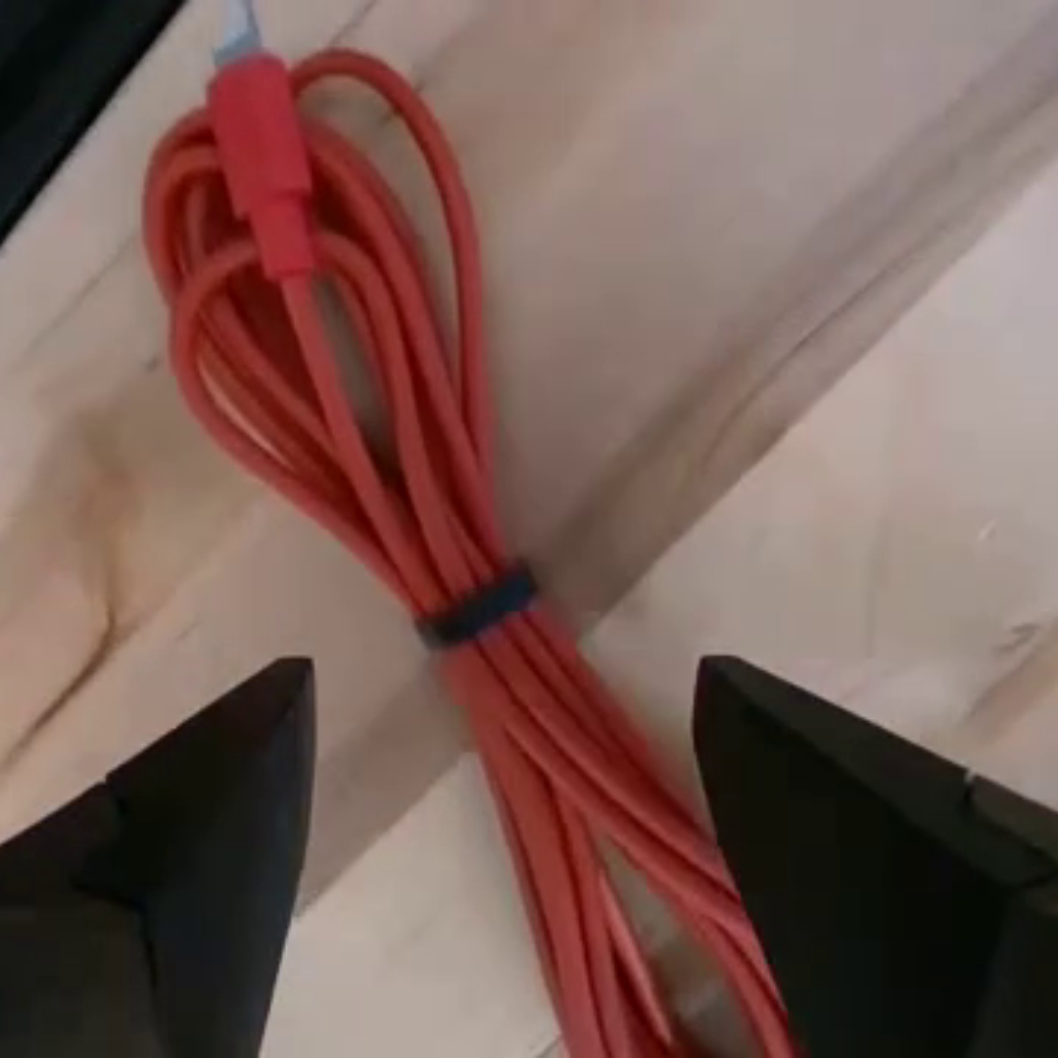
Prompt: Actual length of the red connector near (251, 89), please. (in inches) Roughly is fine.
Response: That's around 1 in.

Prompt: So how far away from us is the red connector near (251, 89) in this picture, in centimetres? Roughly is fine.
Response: 10 cm.

